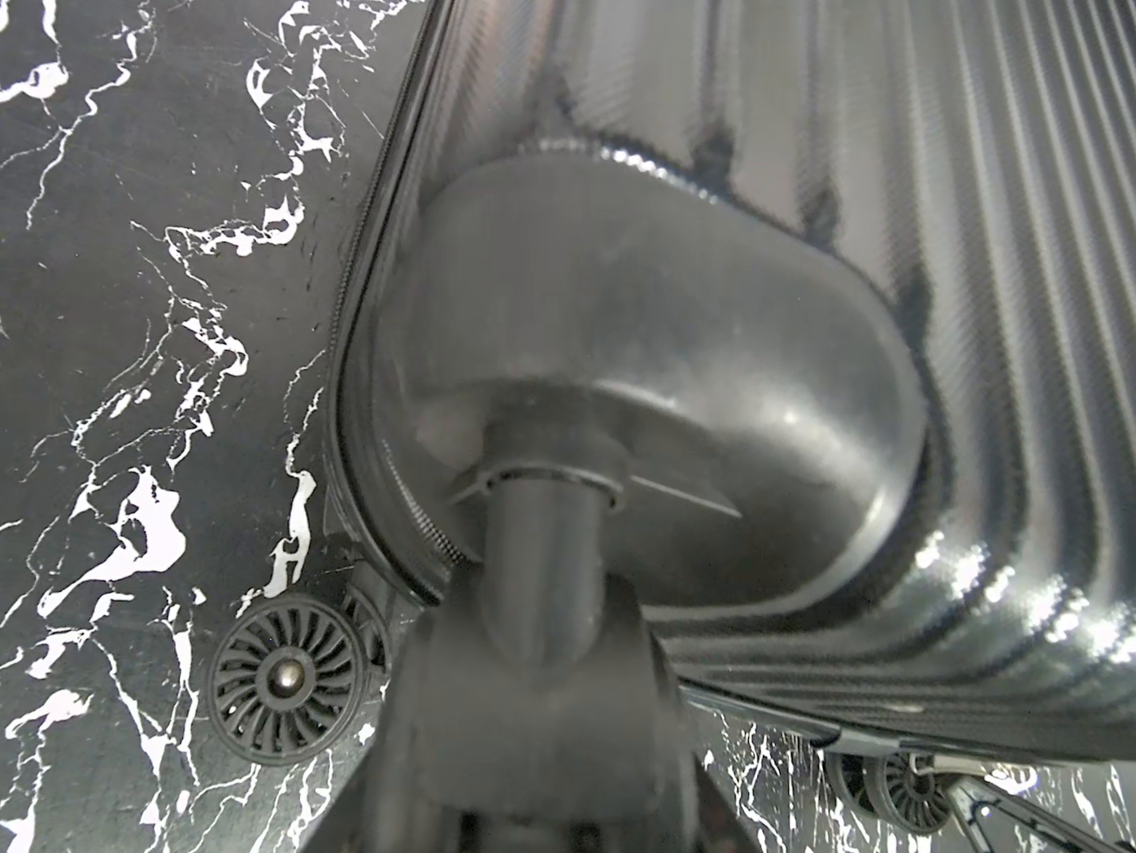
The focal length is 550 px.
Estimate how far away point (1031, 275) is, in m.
0.092
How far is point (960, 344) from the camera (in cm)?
8.2
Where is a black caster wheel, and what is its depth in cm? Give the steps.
Position in the image: (285, 678)
Edge pixels: (220, 643), (353, 719)
Size in the image = √((353 − 220)² + (719 − 643)²) = 153 px
Real size ≈ 6.0 cm
Distance from the camera = focal length × real size ÷ size in the image = 550 × 6.0 ÷ 153 = 21.6 cm
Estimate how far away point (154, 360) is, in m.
0.231
